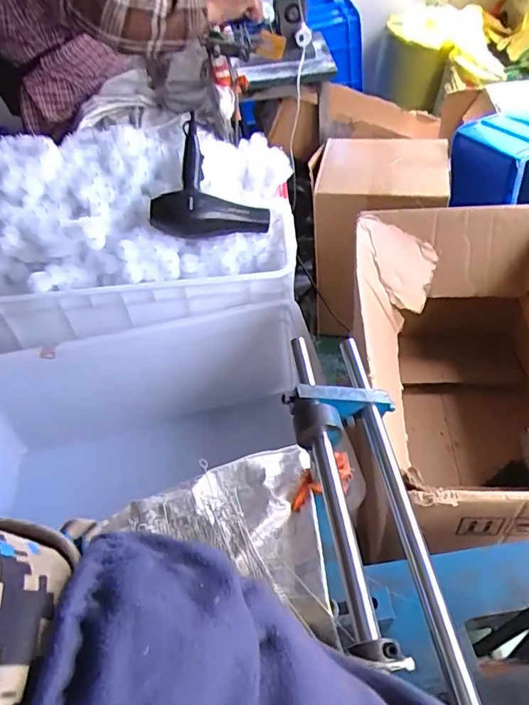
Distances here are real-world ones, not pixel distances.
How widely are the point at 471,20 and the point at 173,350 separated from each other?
6.920 feet

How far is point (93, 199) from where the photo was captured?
3.289 ft

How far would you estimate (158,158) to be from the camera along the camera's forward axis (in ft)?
3.385

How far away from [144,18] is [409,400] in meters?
0.884

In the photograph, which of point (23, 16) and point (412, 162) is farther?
point (412, 162)

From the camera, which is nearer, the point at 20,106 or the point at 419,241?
the point at 419,241

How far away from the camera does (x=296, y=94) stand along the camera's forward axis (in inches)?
54.28

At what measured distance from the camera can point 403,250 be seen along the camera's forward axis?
88.4cm

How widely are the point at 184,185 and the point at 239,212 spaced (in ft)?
0.436

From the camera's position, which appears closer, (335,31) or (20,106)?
(20,106)

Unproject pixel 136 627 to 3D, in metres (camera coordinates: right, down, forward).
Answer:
(-0.038, 0.081, 0.156)

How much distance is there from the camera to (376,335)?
2.385 feet

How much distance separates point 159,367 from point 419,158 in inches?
31.32

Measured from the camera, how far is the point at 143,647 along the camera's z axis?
0.505ft

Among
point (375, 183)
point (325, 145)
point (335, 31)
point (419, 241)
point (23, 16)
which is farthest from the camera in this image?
point (335, 31)

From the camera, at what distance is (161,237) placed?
37.74 inches

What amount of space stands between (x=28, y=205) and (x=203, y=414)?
525mm

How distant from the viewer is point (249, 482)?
544 mm

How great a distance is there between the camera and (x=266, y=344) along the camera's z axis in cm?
99.6

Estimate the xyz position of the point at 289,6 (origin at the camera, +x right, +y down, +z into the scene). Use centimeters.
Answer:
(6.9, -95.1, 145.3)

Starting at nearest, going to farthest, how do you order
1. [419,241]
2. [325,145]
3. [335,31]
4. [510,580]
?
[510,580]
[419,241]
[325,145]
[335,31]

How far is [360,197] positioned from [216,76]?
430 millimetres

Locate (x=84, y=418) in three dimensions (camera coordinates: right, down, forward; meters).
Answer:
(-0.361, 0.132, 1.064)
